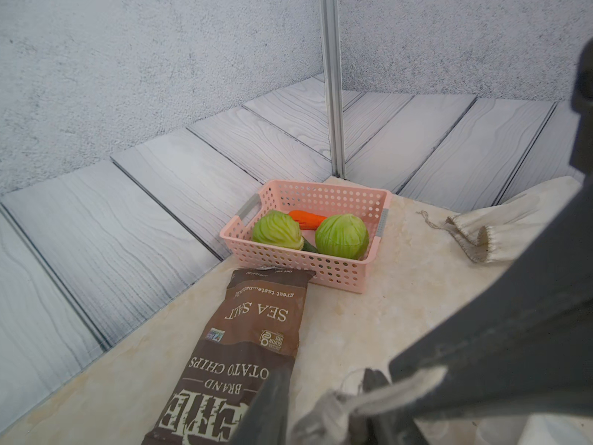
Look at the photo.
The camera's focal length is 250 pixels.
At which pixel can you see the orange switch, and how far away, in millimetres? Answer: not found
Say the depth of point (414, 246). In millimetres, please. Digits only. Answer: 479
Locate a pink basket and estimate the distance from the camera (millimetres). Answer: (301, 266), 407mm
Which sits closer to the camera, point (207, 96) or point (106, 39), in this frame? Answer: point (106, 39)
